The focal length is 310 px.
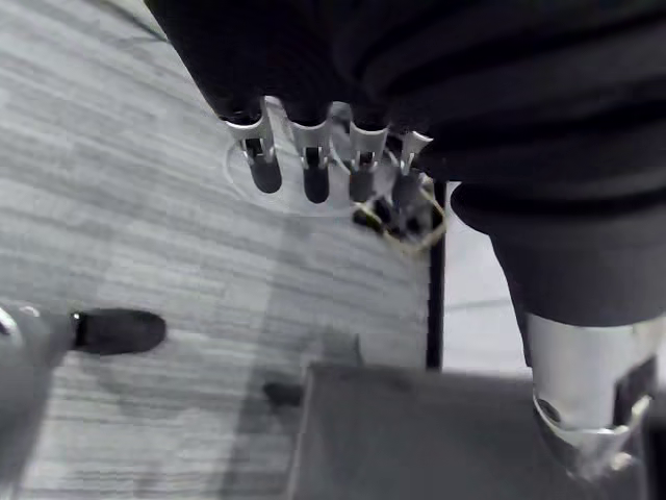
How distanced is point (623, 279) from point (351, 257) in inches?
28.66

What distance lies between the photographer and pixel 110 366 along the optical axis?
0.49 meters

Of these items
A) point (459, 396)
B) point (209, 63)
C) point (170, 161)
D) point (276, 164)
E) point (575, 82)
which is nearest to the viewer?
point (575, 82)

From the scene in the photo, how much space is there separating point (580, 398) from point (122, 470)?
2.024 ft

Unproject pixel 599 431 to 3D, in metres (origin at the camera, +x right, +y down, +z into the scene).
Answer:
(0.070, 0.047, 0.086)

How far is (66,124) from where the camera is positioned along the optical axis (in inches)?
21.28

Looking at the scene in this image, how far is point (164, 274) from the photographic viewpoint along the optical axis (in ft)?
1.85

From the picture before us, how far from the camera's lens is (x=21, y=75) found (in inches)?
20.43

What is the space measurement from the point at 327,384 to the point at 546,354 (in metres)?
0.33

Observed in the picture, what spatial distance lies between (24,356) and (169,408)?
328 millimetres

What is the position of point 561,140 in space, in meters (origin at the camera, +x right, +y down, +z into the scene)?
(0.032, -0.018, 0.047)

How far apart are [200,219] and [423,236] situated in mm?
575

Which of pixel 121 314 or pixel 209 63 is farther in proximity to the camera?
pixel 121 314

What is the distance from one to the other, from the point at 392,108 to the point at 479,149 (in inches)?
0.74

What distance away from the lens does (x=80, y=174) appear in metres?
0.54

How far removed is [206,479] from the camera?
1.709ft

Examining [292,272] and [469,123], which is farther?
[292,272]

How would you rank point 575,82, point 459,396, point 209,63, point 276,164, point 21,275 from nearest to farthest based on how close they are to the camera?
1. point 575,82
2. point 209,63
3. point 276,164
4. point 459,396
5. point 21,275

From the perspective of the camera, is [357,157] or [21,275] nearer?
[357,157]

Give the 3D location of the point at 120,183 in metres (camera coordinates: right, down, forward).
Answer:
(-0.395, -0.135, 0.563)

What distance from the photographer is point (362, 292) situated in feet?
2.54

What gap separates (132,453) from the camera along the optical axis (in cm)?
48.0

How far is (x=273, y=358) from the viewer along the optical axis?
62.2 centimetres
